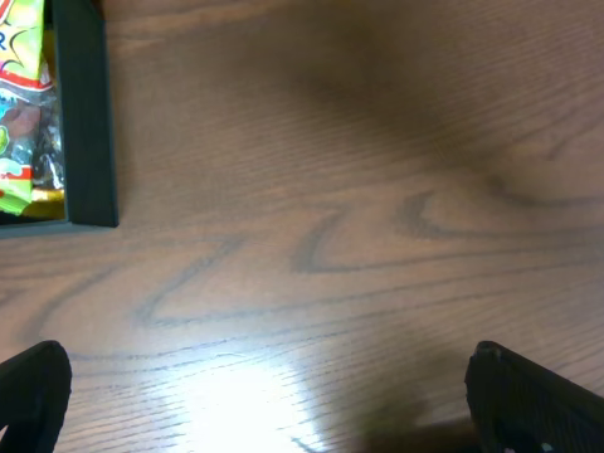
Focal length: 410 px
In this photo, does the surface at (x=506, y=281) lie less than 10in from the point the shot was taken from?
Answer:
No.
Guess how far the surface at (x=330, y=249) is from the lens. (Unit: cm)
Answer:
34.2
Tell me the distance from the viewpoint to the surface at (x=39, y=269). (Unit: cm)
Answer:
32.3
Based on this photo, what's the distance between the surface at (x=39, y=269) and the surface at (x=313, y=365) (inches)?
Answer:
9.5
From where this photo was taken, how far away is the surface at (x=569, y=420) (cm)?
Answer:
6.8
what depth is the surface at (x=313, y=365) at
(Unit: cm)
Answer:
33.6
